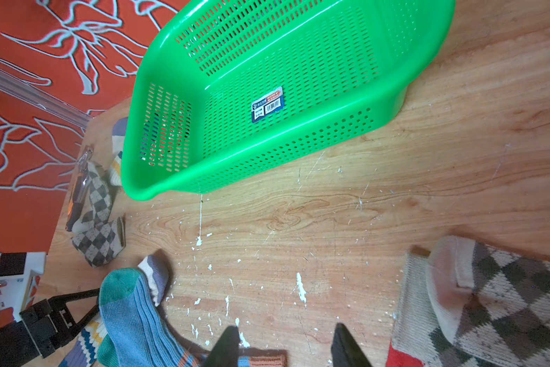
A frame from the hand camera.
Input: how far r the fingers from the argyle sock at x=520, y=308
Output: 17.1 cm
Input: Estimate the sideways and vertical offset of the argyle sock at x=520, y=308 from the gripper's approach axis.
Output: 15.8 cm right and 4.1 cm down
